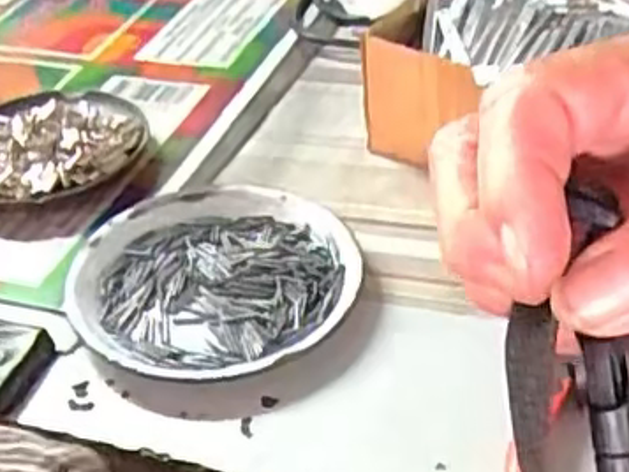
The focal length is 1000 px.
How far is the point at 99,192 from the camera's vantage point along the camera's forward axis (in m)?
0.527

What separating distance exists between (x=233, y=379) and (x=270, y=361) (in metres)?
0.018

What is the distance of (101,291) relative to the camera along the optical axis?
47.3 cm

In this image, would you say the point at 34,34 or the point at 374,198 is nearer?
the point at 374,198

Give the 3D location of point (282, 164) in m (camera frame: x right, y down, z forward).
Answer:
(-0.018, -0.040, 0.563)

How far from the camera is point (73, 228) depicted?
1.699 feet

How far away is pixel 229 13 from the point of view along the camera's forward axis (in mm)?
710

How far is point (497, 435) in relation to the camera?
0.388 meters

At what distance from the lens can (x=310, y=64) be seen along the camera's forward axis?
646mm

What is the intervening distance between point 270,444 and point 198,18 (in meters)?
0.402

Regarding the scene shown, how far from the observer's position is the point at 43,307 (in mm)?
469

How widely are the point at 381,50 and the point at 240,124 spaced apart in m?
0.126

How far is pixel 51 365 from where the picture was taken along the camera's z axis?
17.46 inches

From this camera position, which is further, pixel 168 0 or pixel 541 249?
pixel 168 0

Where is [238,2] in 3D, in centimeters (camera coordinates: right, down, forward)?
(-5.6, -17.0, 72.5)

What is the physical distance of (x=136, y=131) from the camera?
554 mm

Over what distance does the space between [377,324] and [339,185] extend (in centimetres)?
12.0

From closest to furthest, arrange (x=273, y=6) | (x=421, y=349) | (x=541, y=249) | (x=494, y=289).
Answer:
(x=541, y=249) < (x=494, y=289) < (x=421, y=349) < (x=273, y=6)

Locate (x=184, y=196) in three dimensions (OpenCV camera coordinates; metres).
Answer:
(-0.068, -0.021, 0.516)

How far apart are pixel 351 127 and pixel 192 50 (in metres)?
0.158

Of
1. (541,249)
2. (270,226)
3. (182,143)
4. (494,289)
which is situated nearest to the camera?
(541,249)

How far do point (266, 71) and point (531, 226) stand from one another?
477 mm
